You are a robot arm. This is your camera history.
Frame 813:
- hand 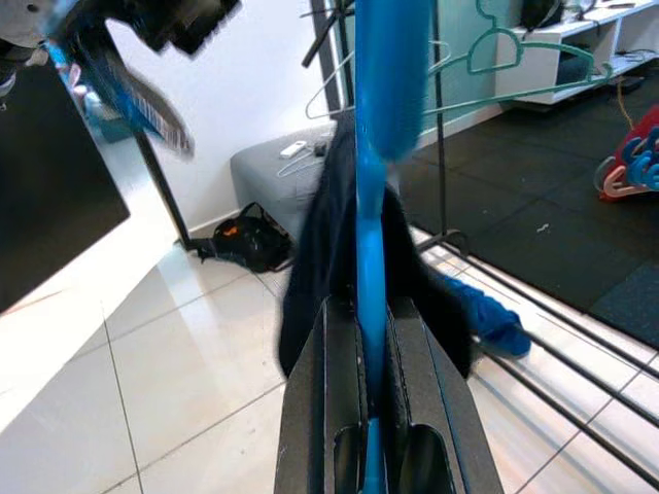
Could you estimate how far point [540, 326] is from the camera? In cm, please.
106.9
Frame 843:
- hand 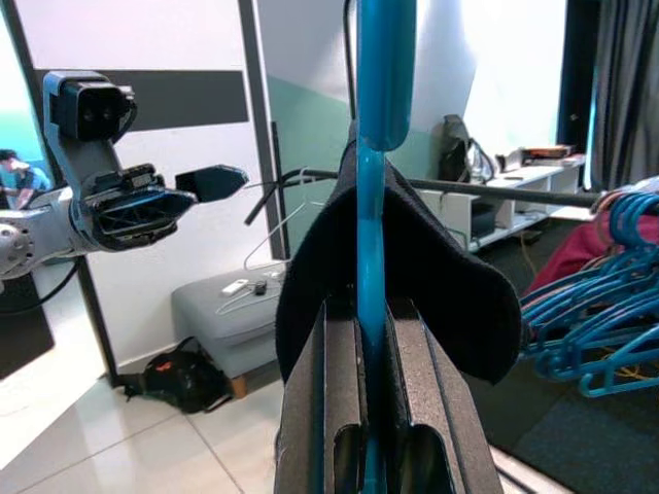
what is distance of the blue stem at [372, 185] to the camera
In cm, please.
9.3
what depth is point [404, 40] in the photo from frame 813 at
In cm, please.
7.7
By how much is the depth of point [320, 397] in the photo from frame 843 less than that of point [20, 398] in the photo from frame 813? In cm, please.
102.8
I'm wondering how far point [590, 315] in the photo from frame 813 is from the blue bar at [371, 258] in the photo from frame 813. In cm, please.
120.2
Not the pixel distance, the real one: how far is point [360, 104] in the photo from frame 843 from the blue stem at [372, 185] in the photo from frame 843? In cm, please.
1.8
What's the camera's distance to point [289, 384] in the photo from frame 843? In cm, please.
7.3
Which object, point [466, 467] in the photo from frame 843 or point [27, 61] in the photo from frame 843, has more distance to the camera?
point [27, 61] in the photo from frame 843
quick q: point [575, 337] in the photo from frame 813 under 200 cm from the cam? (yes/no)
Yes
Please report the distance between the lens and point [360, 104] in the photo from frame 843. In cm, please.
9.2
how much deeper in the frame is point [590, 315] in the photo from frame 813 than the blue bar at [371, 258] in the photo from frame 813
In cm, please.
98.4
